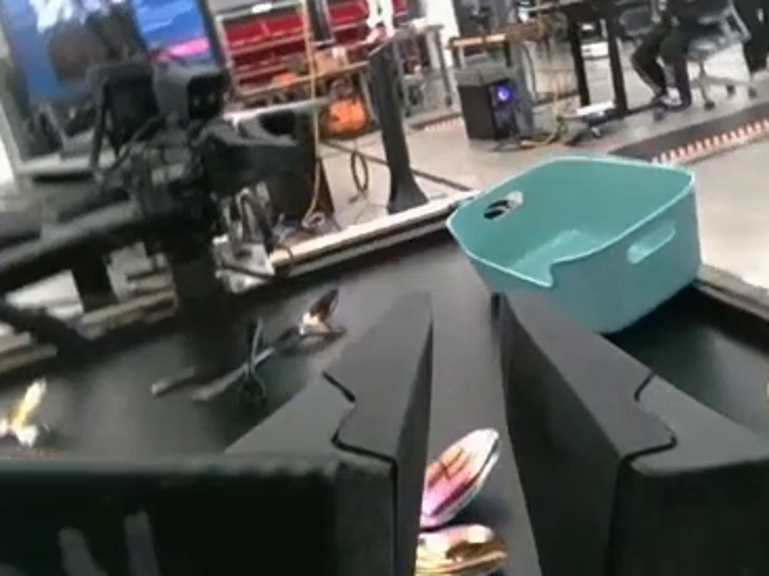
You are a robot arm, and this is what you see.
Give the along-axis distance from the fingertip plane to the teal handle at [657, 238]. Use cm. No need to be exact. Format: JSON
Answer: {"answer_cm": 37}
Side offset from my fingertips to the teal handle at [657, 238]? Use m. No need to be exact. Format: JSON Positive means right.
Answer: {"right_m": 0.18}
